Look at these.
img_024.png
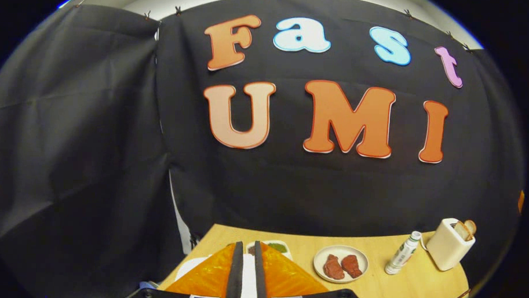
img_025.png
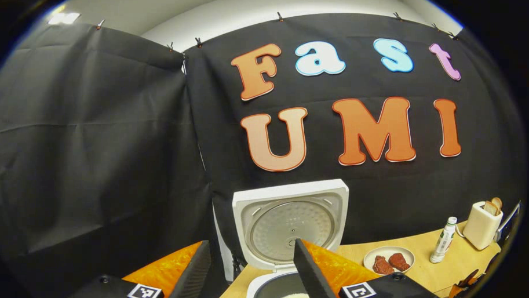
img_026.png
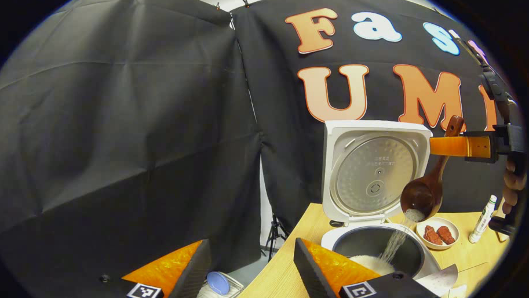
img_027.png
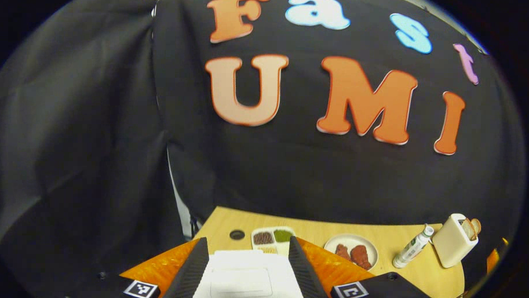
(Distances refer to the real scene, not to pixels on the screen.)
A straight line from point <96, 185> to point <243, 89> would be 27.4 inches long.
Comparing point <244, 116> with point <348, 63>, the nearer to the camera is point <348, 63>.
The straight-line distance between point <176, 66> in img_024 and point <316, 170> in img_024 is 35.7 inches.
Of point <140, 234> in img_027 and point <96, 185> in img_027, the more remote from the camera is point <140, 234> in img_027.
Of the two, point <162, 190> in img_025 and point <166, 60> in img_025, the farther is point <166, 60> in img_025.
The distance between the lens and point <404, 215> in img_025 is 24.6 inches.
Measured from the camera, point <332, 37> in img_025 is 28.7 inches away.
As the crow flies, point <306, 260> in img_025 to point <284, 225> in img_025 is 10.6 inches.
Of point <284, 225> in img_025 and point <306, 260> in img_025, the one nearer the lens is point <306, 260> in img_025.
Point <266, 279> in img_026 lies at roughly 14.0 inches from the camera.
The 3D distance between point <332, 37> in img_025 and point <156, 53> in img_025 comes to 38.3 inches.
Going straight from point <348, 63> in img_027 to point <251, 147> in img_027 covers 21.1 inches.
